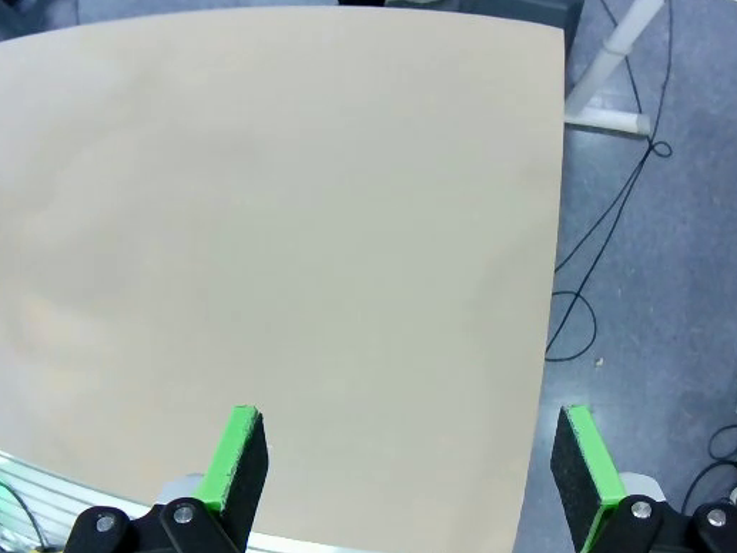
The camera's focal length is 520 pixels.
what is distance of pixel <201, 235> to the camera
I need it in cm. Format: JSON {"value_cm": 54.6}
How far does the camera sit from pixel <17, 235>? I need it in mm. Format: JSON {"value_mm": 577}
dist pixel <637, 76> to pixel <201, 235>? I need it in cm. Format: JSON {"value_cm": 141.4}
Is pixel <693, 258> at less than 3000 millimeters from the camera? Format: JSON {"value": true}
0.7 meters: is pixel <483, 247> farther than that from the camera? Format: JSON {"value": false}
